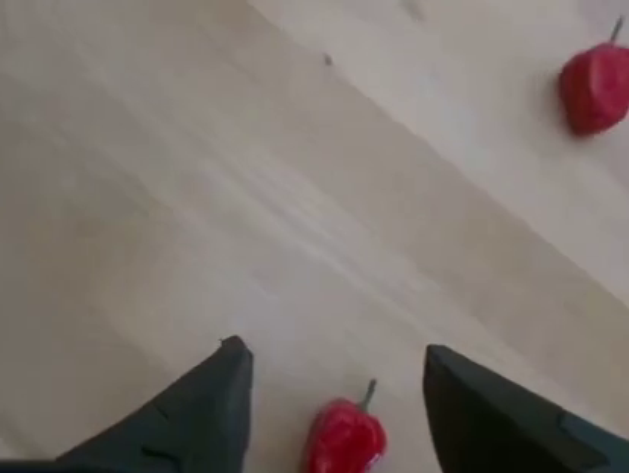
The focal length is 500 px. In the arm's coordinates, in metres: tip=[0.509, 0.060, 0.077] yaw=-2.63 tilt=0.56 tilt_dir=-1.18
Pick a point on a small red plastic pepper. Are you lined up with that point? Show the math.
Small red plastic pepper: at (347, 438)
Spot straight below the gripper: (308, 367)
Error right in the picture ≈ 0.011 m
Error up in the picture ≈ -0.023 m
Picture right, in the arm's axes = (cos(yaw), sin(yaw)) = (cos(-2.63), sin(-2.63)) = (-0.872, -0.490)
Picture up, in the arm's axes = (-sin(yaw), cos(yaw)) = (0.490, -0.872)
Move = error right × picture right + error up × picture up = 0.011 × (-0.872, -0.490) + (-0.023) × (0.490, -0.872) = (-0.021, 0.015) m
Target = tip + move = (0.509, 0.060) + (-0.021, 0.015) = (0.488, 0.075) m
Distance to move = √((-0.021)² + 0.015²) = 0.026 m
Lined up (within 0.02 m)? 0.026 ≥ 0.02, so no
